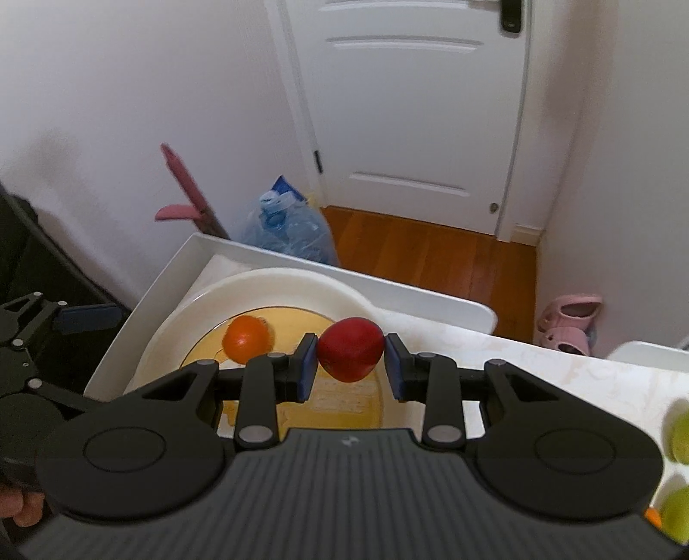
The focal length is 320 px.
distance camera to the red fruit:
0.130 meters
the red fruit est. width:
0.027 meters
